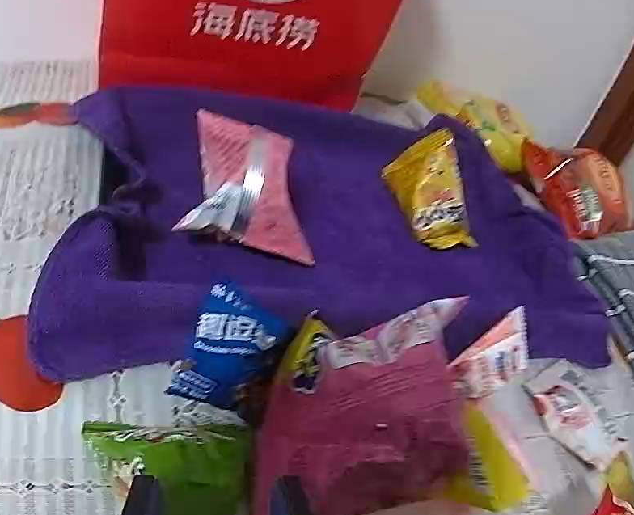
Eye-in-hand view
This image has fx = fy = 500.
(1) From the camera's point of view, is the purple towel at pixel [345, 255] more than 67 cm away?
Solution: No.
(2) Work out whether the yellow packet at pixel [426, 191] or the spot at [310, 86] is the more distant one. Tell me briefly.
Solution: The spot at [310, 86] is further.
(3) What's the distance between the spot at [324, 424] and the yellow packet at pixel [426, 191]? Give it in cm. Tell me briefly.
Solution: ~21.0 cm
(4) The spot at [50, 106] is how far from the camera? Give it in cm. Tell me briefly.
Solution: Its depth is about 34.8 cm.
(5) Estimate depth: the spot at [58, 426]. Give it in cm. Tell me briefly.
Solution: 17.1 cm, roughly.
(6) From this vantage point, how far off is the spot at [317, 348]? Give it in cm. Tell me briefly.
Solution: Depth: 19.3 cm.
